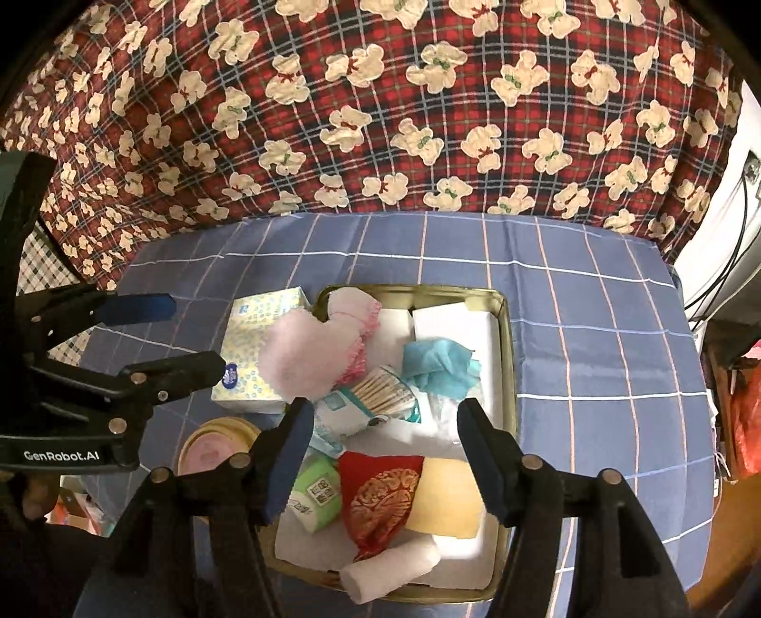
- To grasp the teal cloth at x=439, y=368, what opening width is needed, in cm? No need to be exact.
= 7
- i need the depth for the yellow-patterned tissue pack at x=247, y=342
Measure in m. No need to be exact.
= 0.28
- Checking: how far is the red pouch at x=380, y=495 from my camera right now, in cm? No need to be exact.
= 19
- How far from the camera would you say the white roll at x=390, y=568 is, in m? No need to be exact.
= 0.16
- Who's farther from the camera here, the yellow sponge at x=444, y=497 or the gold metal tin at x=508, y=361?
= gold metal tin
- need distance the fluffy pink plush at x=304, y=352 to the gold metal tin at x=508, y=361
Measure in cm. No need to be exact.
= 18
